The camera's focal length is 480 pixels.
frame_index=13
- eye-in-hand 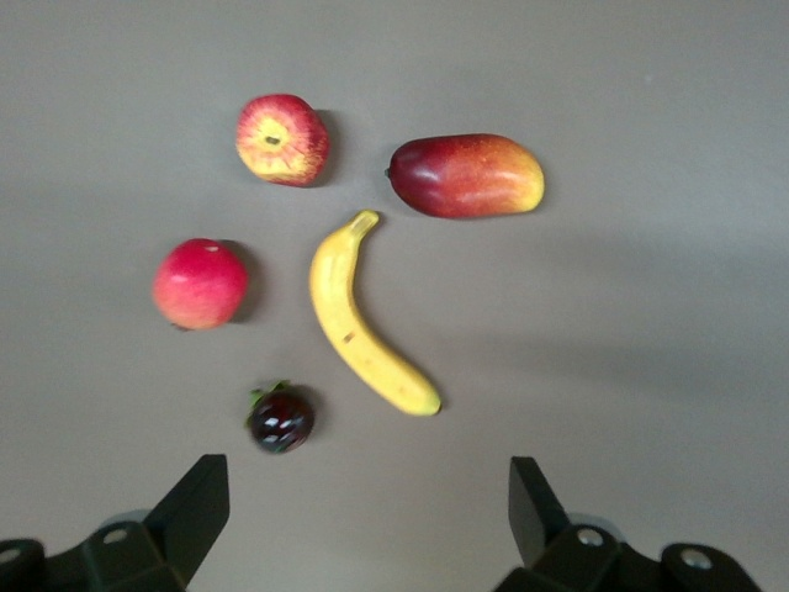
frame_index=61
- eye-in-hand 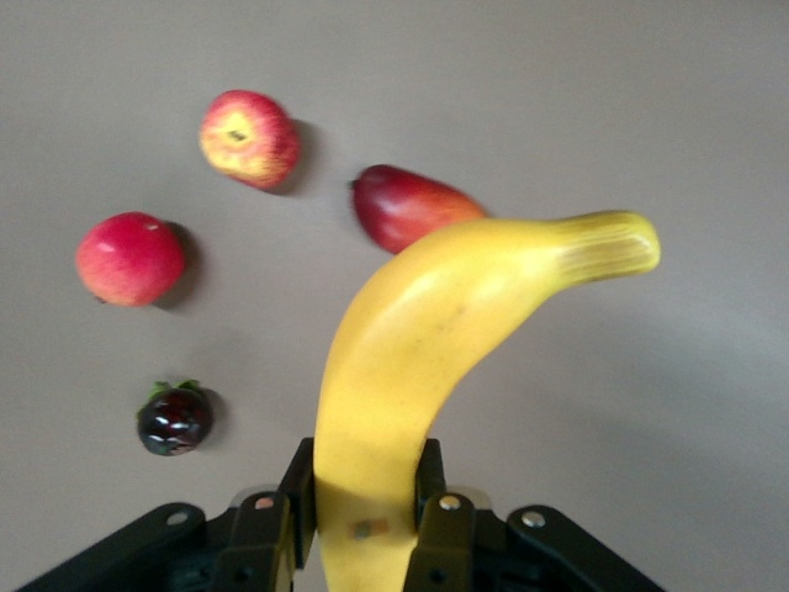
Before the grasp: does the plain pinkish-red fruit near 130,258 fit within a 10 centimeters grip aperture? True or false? true
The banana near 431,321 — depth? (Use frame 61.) around 12.2 centimeters
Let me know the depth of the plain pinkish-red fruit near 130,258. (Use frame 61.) around 37.7 centimeters
